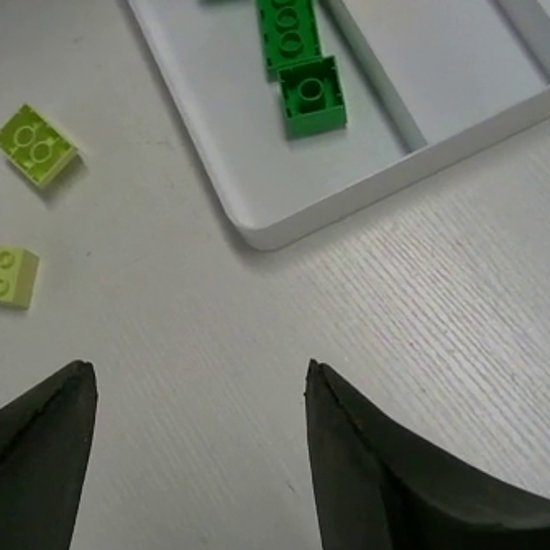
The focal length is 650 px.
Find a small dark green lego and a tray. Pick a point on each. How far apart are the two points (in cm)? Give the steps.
Small dark green lego: pixel (312, 92), depth ≈ 34.7 cm
Tray: pixel (506, 10), depth ≈ 34.5 cm
Offset in the image plane ≈ 11.4 cm
Depth offset = 34.7 - 34.5 = 0.2 cm
Distance = √(offset in the image plane² + depth offset²) = √(11.4² + 0.2²) = 11.4 cm
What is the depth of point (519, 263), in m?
0.318
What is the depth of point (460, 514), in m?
0.066
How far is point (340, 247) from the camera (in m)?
0.341
